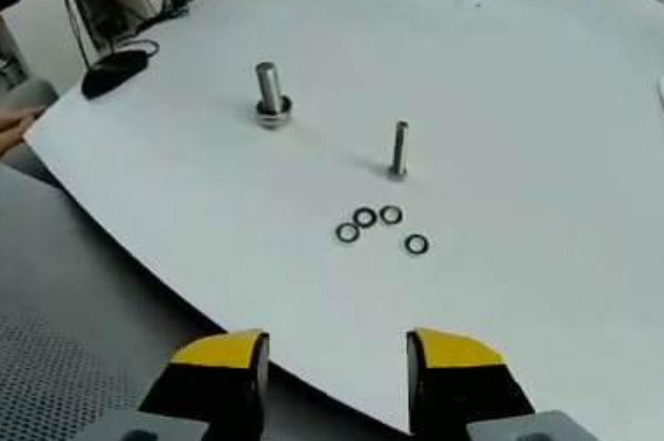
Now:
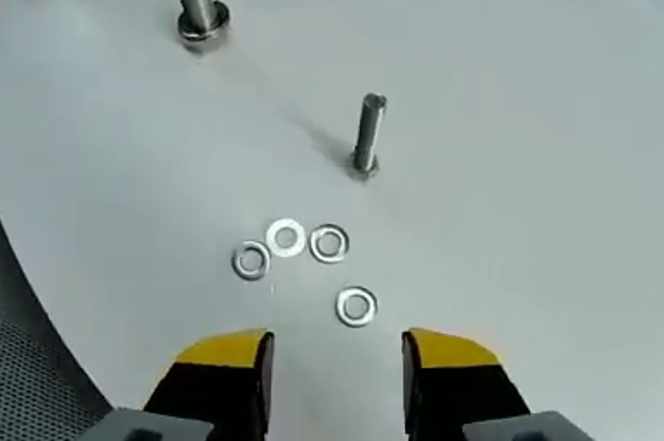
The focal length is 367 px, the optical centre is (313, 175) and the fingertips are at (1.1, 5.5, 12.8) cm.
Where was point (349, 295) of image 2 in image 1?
[410, 240]
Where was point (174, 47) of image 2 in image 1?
[254, 128]
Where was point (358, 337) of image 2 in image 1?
[423, 263]
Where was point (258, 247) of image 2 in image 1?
[349, 222]
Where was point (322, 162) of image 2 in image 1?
[370, 176]
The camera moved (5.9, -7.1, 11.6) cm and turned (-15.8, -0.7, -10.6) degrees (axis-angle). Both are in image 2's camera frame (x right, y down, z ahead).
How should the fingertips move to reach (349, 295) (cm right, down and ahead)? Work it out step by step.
In image 1: (410, 240)
Lens distortion: small
With the camera's turn undone = (410, 240) rotated by (15.8, 0.7, 10.6) degrees = (409, 156)
Shift in y = 156 - 295 = -139 px
Pixels from centre = 156 - 175 = -19 px
Depth = (focal length * move down - pixels from centre * move ahead) / shift = (367 * (-7.1) - (-19) * 11.6) / (-139) = (-2605.7 - (-220.4)) / (-139) = -2385.3 / (-139) = 17.2 cm
Right of the camera: about 1.8 cm
Down from the camera: about 5.9 cm
From the fingertips = (right, down, depth) - fingertips = (1.8, 5.9, 17.2) - (1.1, 5.5, 12.8) = (0.7, 0.4, 4.4) cm
Between the fingers? no
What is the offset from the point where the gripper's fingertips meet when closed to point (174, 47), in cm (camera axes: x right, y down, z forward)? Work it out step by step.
In image 1: (254, 128)
Lens distortion: too large to triangulate
Depth by eye: about 23.6 cm
Right of the camera: about -9.8 cm
Down from the camera: about -9.0 cm
From the fingertips = (right, down, depth) - fingertips = (-9.8, -9.0, 23.6) - (1.1, 5.5, 12.8) = (-10.9, -14.5, 10.8) cm
Between the fingers? no
